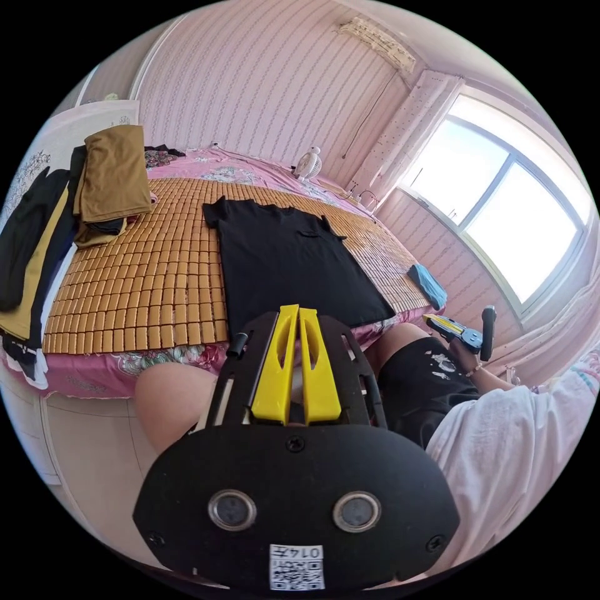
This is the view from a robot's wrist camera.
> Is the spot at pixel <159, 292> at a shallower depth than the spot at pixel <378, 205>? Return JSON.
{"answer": true}
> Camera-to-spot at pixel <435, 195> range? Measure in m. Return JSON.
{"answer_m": 1.242}
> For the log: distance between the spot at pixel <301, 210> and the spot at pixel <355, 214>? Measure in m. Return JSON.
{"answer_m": 0.566}
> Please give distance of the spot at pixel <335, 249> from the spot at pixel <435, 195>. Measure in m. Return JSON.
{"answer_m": 1.657}
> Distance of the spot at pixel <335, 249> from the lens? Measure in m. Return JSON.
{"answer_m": 0.581}
